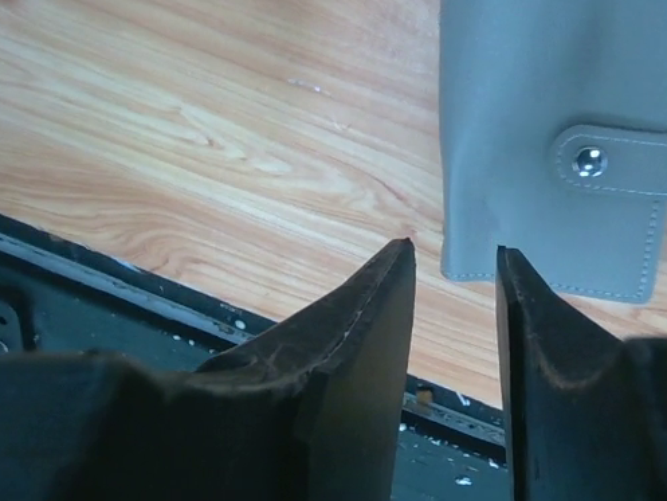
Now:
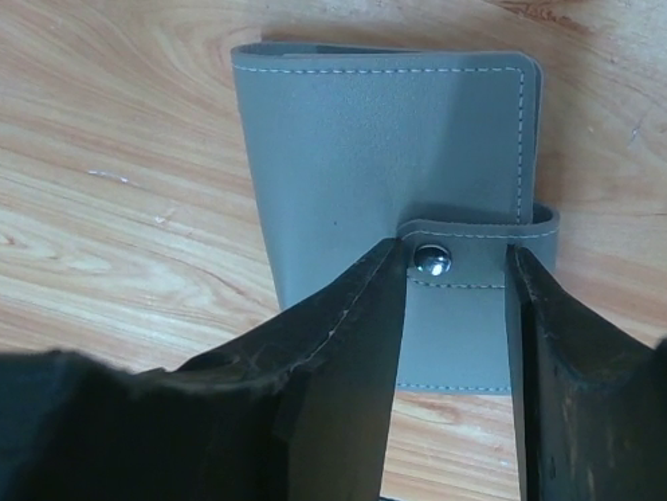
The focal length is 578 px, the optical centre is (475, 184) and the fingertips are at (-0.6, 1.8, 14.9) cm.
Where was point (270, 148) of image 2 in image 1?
[463, 54]
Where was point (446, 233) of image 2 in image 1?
[605, 137]
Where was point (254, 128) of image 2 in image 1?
[451, 35]
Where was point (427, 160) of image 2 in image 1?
[596, 72]
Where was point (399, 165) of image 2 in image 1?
[571, 76]
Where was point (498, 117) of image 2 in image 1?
[665, 36]
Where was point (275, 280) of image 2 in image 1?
[444, 180]
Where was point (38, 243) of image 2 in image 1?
[233, 145]
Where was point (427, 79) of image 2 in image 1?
out of view
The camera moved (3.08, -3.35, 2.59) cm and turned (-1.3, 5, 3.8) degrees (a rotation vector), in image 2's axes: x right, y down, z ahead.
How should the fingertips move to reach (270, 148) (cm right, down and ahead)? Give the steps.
Same point in image 1: (463, 54)
Lens distortion: small
Corrected for the turn = (463, 54) rotated by (1.3, -5, -3.8) degrees = (403, 42)
Parallax in x = 403 - 270 = 133 px
Pixels from centre = 403 - 475 = -72 px
Depth = (focal length × move right - pixels from centre × move ahead) / parallax = (578 × 3.08 - (-72) × 2.59) / 133 = (1780.24 - (-186.48)) / 133 = 1966.72 / 133 = 14.8 cm
Right of the camera = (x - centre x) × depth / focal length = (270 - 475) × 14.8 / 578 = -5.2 cm
Down from the camera = (y - centre y) × depth / focal length = (148 - 184) × 14.8 / 578 = -0.9 cm
From the fingertips = (right, down, depth) - fingertips = (-5.2, -0.9, 14.8) - (-0.6, 1.8, 14.9) = (-4.6, -2.7, -0.1) cm
Between the fingers? no
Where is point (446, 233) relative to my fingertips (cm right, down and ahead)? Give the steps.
Same point in image 1: (605, 137)
Lens distortion: small
Corrected for the turn = (605, 137) rotated by (1.3, -5, -3.8) degrees = (549, 118)
Parallax in y = 118 - 233 = -115 px
Pixels from centre = 118 - 184 = -66 px
Depth = (focal length × move down - pixels from centre × move ahead) / parallax = (578 × (-3.35) - (-66) × 2.59) / (-115) = (-1936.3 - (-170.94)) / (-115) = -1765.36 / (-115) = 15.4 cm
Right of the camera = (x - centre x) × depth / focal length = (446 - 475) × 15.4 / 578 = -0.8 cm
Down from the camera = (y - centre y) × depth / focal length = (233 - 184) × 15.4 / 578 = 1.3 cm
From the fingertips = (right, down, depth) - fingertips = (-0.8, 1.3, 15.4) - (-0.6, 1.8, 14.9) = (-0.2, -0.5, 0.5) cm
Between the fingers? maybe
